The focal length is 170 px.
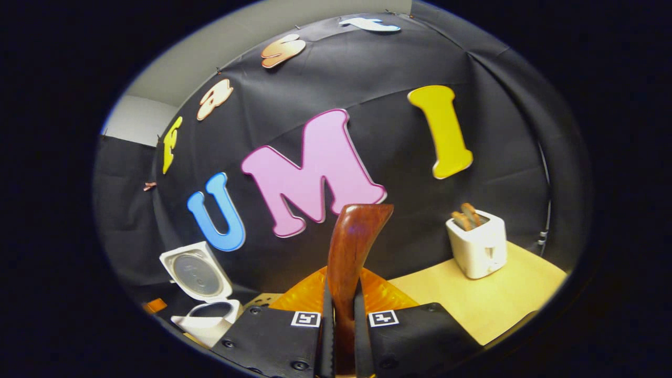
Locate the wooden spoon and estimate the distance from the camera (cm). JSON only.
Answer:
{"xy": [350, 263], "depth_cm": 7.9}

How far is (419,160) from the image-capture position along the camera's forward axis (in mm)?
400

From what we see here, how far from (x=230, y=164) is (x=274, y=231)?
0.974 feet

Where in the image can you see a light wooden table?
(493, 300)

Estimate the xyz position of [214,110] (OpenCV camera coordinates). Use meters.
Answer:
(-0.523, -0.400, 0.481)

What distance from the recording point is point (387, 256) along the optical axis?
49.4cm

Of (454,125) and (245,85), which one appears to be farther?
(245,85)

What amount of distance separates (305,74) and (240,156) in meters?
0.37

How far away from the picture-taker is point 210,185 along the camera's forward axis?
1.609 feet

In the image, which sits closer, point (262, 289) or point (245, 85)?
point (245, 85)

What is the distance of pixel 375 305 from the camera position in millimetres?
72

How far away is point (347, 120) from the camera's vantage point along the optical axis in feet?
1.31

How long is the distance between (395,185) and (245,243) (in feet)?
1.78

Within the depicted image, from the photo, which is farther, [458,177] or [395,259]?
[395,259]

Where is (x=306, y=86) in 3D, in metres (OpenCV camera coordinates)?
(-0.098, -0.374, 0.413)

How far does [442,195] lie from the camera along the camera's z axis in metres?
0.42

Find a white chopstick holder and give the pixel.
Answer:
(478, 247)

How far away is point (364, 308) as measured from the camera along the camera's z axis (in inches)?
2.77

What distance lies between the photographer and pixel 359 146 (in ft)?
1.35

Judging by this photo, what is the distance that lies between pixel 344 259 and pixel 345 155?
1.216 feet
